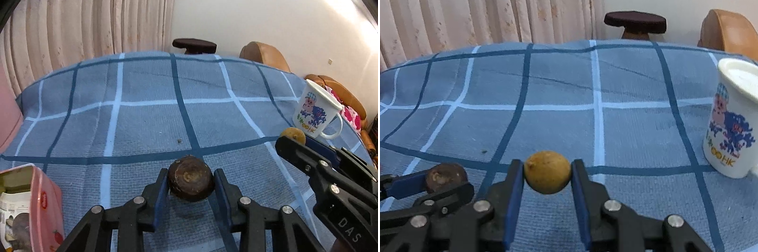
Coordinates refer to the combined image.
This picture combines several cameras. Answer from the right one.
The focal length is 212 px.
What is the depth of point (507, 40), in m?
1.367
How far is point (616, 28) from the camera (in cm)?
220.1
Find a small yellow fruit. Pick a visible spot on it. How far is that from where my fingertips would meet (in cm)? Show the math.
Where the fingertips would meet: pixel (546, 171), depth ~ 12.9 cm
Small yellow fruit: pixel (547, 171), depth ~ 10.6 cm
Forward = object depth - fingertip depth = 10.6 - 12.9 = -2.3 cm
Right of the fingertips ~ 0.0 cm
Down from the fingertips ~ -0.7 cm
Straight-line distance = sqrt(forward**2 + right**2 + down**2) = sqrt((-2.3)**2 + 0.0**2 + (-0.7)**2) = 2.4 cm
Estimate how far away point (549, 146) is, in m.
0.219
